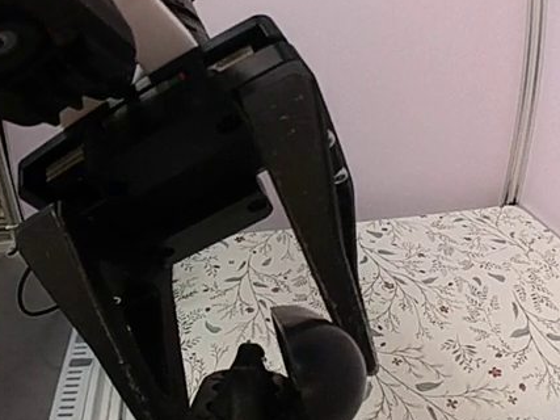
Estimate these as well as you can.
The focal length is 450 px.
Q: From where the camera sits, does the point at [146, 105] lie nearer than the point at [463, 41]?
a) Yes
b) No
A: a
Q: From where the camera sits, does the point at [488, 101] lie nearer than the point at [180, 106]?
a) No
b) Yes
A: a
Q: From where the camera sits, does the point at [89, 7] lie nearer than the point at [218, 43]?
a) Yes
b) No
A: a
